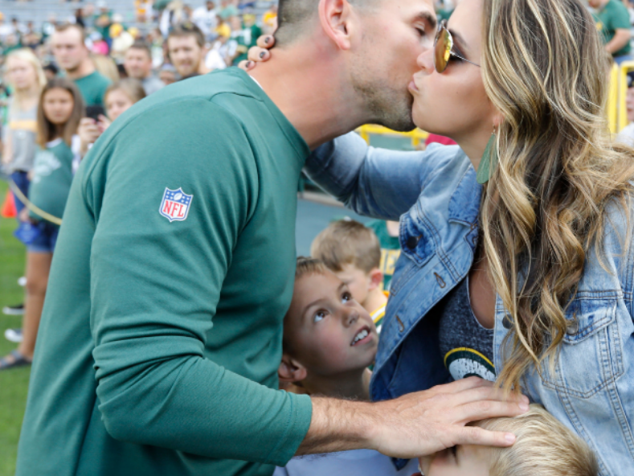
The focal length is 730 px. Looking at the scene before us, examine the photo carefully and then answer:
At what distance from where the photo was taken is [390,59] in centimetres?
182

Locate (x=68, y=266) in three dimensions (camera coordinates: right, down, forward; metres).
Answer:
(-0.51, 0.06, 1.55)

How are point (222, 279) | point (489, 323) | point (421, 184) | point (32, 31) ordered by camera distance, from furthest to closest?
point (32, 31)
point (421, 184)
point (489, 323)
point (222, 279)

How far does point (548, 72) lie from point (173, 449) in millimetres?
1079

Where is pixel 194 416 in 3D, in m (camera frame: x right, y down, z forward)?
(-0.22, 0.31, 1.30)

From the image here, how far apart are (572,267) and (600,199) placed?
0.48 feet

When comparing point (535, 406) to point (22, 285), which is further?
point (22, 285)

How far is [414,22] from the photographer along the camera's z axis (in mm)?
1860

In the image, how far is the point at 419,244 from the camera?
5.97 feet

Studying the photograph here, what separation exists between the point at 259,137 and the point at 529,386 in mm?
781

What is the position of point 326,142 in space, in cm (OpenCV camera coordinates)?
(3, -28, 214)

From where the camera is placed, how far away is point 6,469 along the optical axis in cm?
419

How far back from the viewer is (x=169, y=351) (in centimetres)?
127

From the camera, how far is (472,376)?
5.25 feet

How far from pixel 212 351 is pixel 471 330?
598mm

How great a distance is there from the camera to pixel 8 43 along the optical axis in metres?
24.6

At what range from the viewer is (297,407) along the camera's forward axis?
1.38 metres

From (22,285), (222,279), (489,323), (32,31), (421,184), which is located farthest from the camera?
(32,31)

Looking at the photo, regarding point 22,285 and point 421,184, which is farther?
point 22,285

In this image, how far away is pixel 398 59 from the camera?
1.82 meters

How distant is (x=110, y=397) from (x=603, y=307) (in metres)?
0.94

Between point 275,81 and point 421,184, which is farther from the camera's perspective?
point 421,184

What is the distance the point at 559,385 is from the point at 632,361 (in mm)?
153
